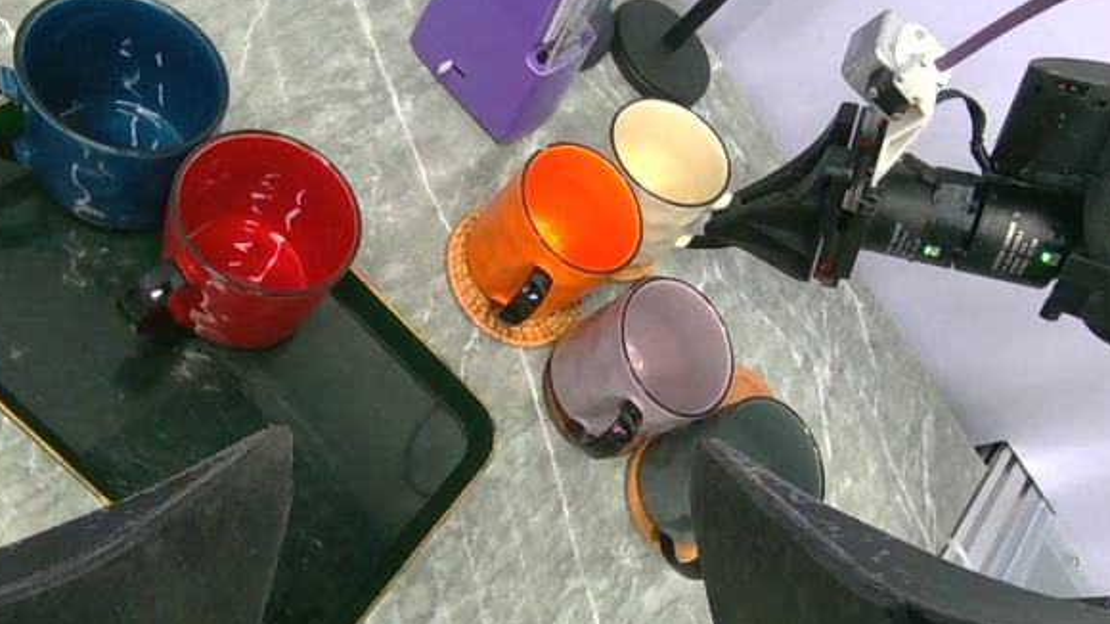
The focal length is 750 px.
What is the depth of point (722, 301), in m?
0.625
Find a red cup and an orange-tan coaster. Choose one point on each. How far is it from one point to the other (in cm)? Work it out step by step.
Red cup: pixel (265, 219), depth ~ 42.0 cm
Orange-tan coaster: pixel (466, 286), depth ~ 49.9 cm
Offset across the image ~ 11.1 cm
Depth offset = 49.9 - 42.0 = 7.9 cm
Straight-line distance = sqrt(offset across the image**2 + depth offset**2) = sqrt(11.1**2 + 7.9**2) = 13.6 cm
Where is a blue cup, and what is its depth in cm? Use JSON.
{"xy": [115, 81], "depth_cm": 39.4}
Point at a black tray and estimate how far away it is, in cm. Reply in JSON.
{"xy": [18, 282], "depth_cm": 37.2}
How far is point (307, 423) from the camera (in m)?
0.421
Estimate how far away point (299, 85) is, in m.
0.490
